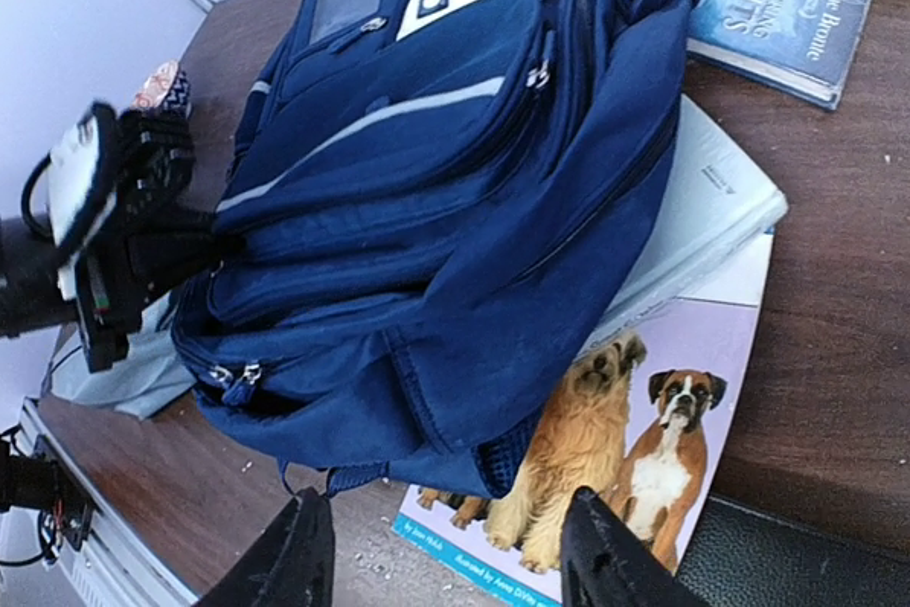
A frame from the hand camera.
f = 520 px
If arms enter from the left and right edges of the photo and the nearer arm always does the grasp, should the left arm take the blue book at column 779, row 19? no
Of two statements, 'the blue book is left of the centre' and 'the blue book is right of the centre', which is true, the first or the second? the second
